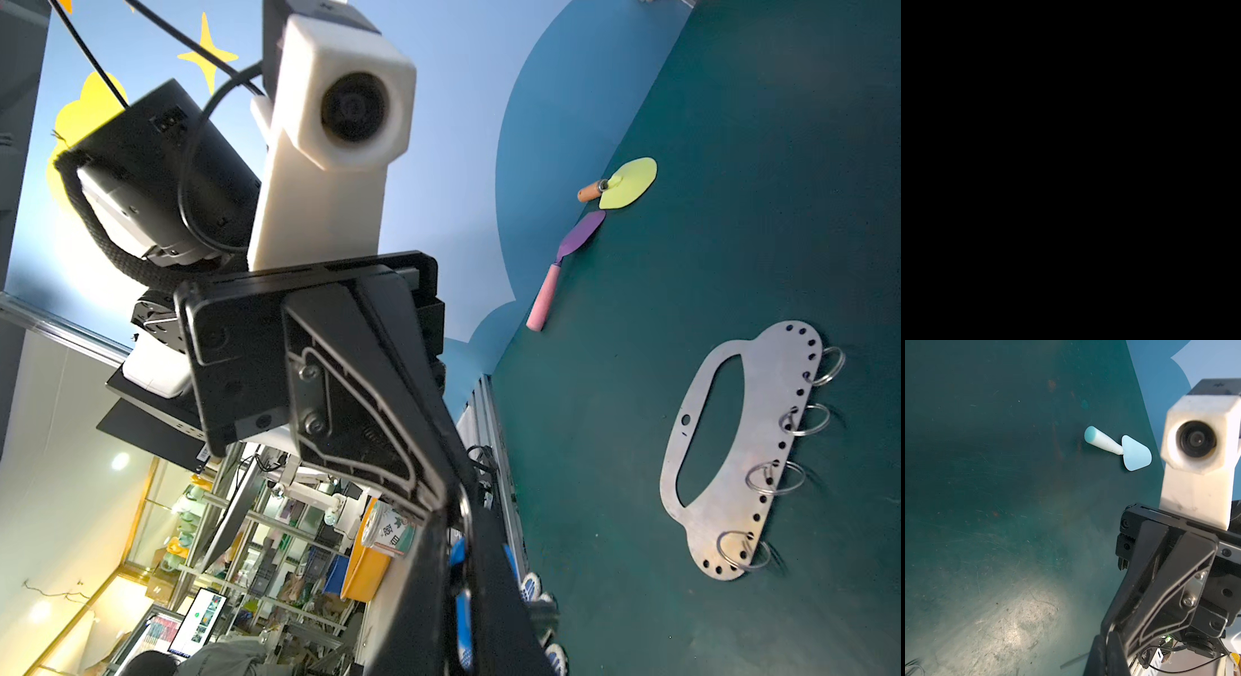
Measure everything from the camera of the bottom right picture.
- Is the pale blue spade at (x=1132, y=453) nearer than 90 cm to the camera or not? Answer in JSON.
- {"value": true}
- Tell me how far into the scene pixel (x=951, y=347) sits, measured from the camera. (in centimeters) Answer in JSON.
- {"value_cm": 26.6}
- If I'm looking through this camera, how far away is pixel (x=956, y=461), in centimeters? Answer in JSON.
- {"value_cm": 24.7}
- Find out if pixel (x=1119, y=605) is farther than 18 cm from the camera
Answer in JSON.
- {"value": false}
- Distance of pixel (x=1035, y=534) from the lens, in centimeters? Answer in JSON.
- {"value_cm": 28.6}
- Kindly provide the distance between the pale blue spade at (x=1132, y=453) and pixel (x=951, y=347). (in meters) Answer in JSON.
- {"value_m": 0.316}
